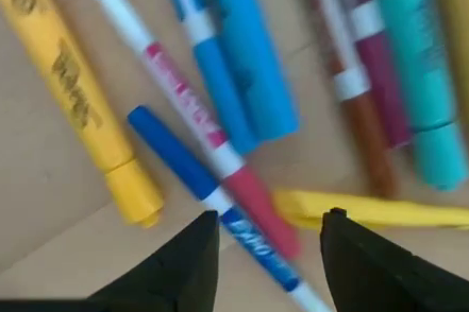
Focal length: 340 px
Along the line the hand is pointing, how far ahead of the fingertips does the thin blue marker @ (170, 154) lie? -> The thin blue marker @ (170, 154) is 0.048 meters ahead.
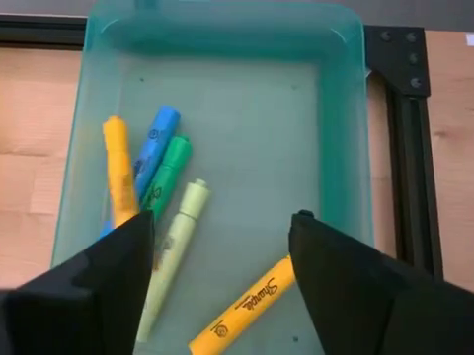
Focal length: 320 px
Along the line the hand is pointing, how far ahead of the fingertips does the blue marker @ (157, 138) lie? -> The blue marker @ (157, 138) is 0.134 meters ahead.
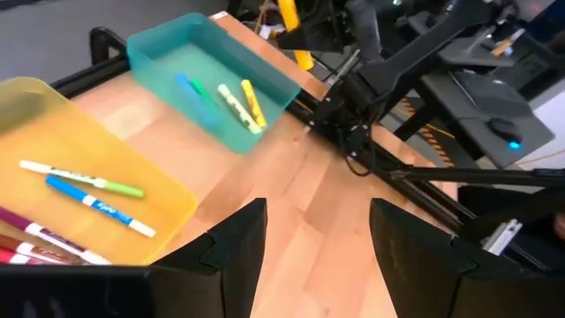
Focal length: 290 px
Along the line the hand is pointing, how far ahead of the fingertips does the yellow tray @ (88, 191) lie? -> The yellow tray @ (88, 191) is 0.217 meters ahead.
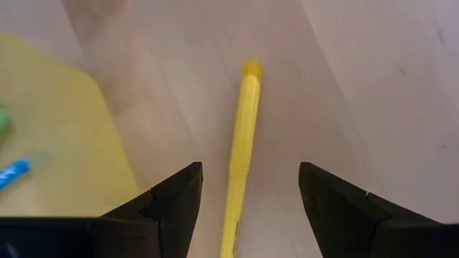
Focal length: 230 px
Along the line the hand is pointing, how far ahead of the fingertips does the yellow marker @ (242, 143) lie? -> The yellow marker @ (242, 143) is 0.027 meters ahead.
